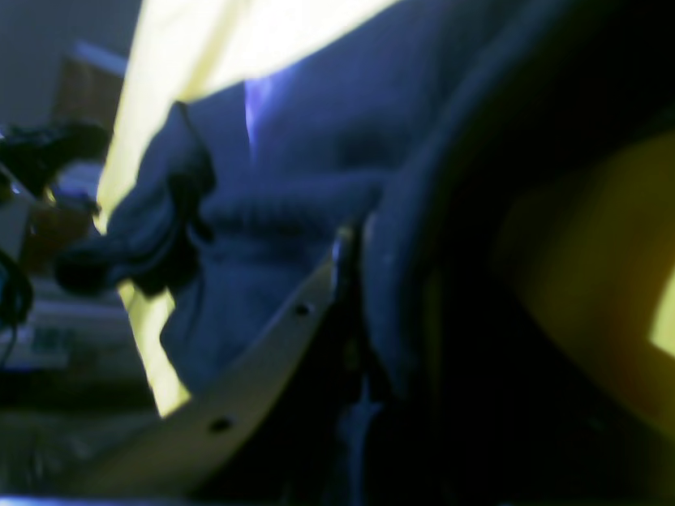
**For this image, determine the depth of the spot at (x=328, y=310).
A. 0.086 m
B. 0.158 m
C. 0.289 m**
A. 0.086 m

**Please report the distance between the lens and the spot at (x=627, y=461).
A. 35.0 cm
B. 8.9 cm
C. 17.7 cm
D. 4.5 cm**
D. 4.5 cm

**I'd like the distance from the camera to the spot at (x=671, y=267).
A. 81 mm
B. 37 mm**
A. 81 mm

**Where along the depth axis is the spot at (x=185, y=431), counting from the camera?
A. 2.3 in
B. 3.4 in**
A. 2.3 in

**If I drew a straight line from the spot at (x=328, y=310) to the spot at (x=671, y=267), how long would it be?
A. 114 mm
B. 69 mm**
B. 69 mm

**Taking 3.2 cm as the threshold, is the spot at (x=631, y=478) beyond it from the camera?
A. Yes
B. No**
A. Yes

